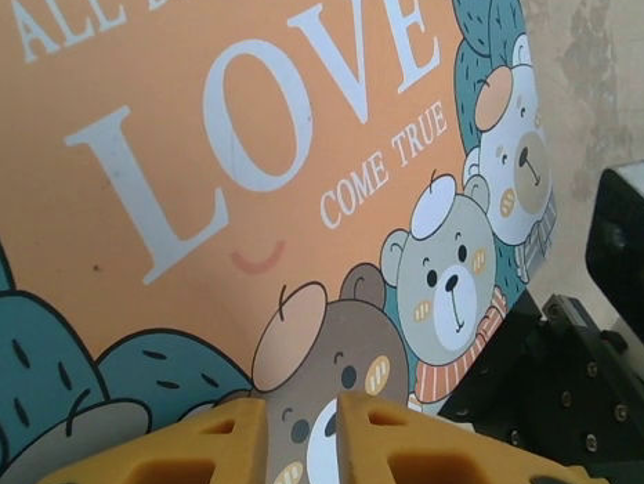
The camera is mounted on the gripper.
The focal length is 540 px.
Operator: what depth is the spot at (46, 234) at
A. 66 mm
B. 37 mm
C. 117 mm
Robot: A.
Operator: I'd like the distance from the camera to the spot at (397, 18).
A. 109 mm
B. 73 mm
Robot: A.
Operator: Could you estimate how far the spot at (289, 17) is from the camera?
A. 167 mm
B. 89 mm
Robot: B.
